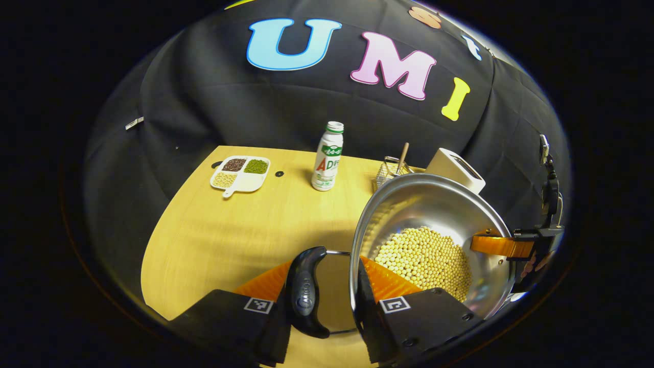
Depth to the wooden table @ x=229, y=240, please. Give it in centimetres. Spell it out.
twenty-eight centimetres
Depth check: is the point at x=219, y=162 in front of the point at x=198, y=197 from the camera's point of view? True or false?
false
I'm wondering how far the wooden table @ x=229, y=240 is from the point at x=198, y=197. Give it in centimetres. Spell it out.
eighteen centimetres
